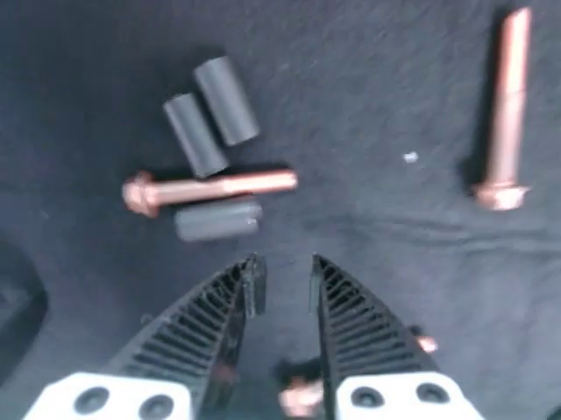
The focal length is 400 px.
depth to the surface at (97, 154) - 202 millimeters.
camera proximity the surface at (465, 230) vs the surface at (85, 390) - The surface at (85, 390).
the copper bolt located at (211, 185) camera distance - 187 millimeters.
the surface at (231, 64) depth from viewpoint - 175 millimeters.
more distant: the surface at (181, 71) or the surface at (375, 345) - The surface at (181, 71).
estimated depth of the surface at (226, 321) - 100 millimeters.
